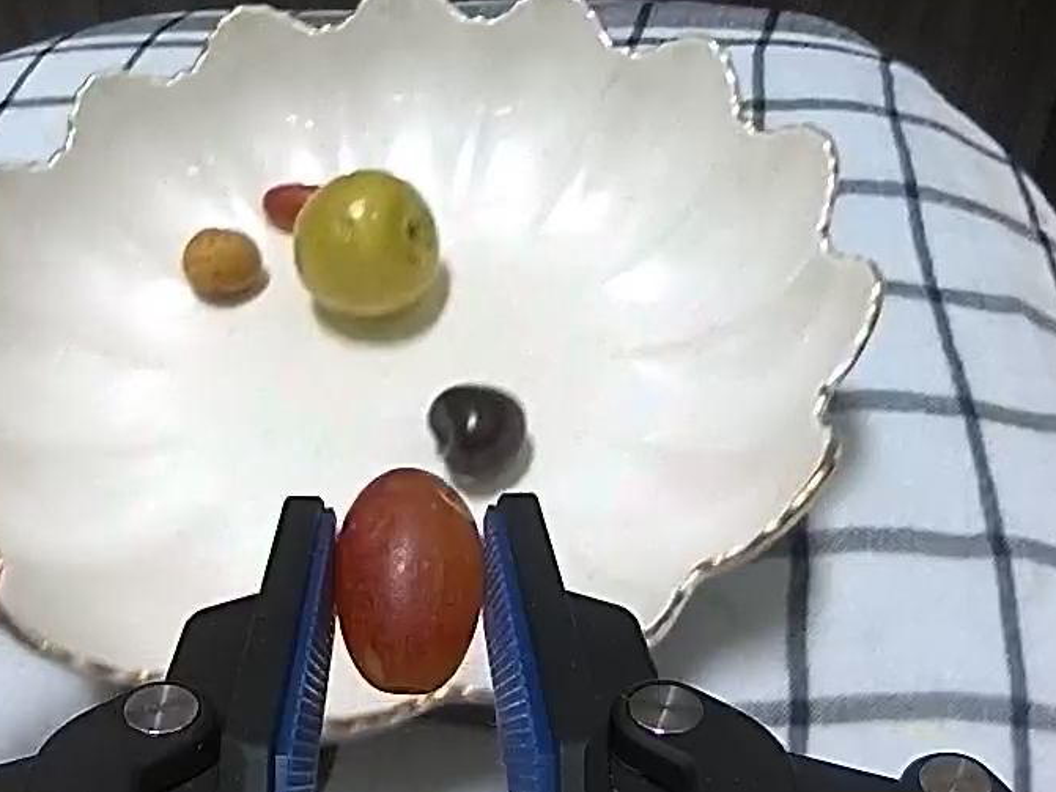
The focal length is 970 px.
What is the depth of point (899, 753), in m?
0.198
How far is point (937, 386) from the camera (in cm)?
28.1
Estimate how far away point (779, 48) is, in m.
0.428
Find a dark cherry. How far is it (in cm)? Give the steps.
Pixel: (476, 425)
Edge pixels: (476, 384), (476, 481)
Span in pixels = 481 - 384 = 97 px
Physical span: about 2.7 cm
Distance = focal length * physical span / span in pixels = 970 * 2.7 / 97 = 27.0 cm
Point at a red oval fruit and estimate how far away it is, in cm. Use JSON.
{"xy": [406, 559], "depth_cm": 11.0}
